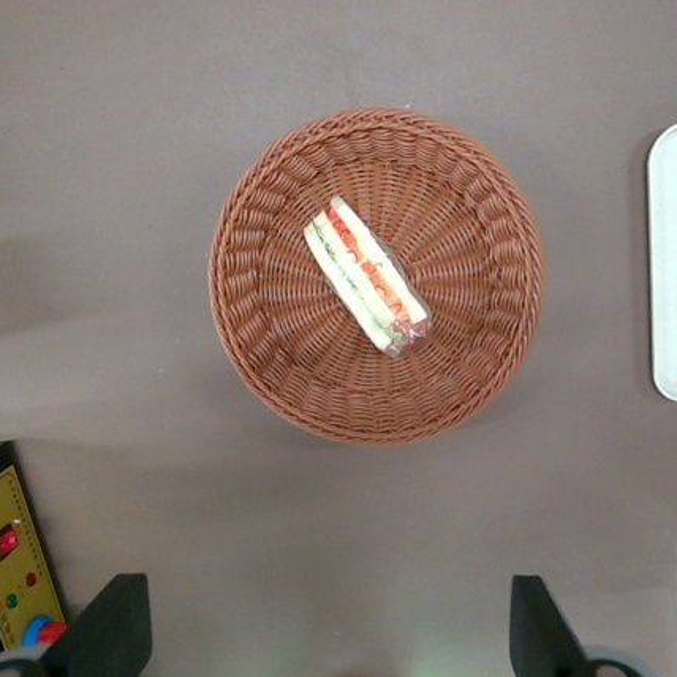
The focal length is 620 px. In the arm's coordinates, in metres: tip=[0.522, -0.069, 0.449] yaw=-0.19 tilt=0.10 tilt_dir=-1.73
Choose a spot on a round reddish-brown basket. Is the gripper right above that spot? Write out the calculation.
Round reddish-brown basket: pixel (252, 317)
Going straight down, the gripper lands at: (364, 320)
Error right in the picture ~ -0.103 m
Error up in the picture ~ 0.008 m
Picture right, in the arm's axes = (cos(yaw), sin(yaw)) = (cos(-0.19), sin(-0.19)) = (0.982, -0.189)
Picture up, in the arm's axes = (-sin(yaw), cos(yaw)) = (0.189, 0.982)
Move = error right * picture right + error up * picture up = -0.103 * (0.982, -0.189) + 0.008 * (0.189, 0.982) = (-0.100, 0.027) m
Target = tip + move = (0.522, -0.069) + (-0.100, 0.027) = (0.422, -0.042) m
Length of the move = sqrt((-0.100)**2 + 0.027**2) = 0.104 m
Lined up (within 0.02 m)? 0.104 >= 0.02, so no
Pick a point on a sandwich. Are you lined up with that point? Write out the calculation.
Sandwich: pixel (364, 277)
Going straight down, the gripper lands at: (364, 320)
Error right in the picture ~ 0.003 m
Error up in the picture ~ 0.049 m
Picture right, in the arm's axes = (cos(yaw), sin(yaw)) = (cos(-0.19), sin(-0.19)) = (0.982, -0.189)
Picture up, in the arm's axes = (-sin(yaw), cos(yaw)) = (0.189, 0.982)
Move = error right * picture right + error up * picture up = 0.003 * (0.982, -0.189) + 0.049 * (0.189, 0.982) = (0.012, 0.048) m
Target = tip + move = (0.522, -0.069) + (0.012, 0.048) = (0.534, -0.021) m
Length of the move = sqrt(0.012**2 + 0.048**2) = 0.049 m
Lined up (within 0.02 m)? 0.049 >= 0.02, so no
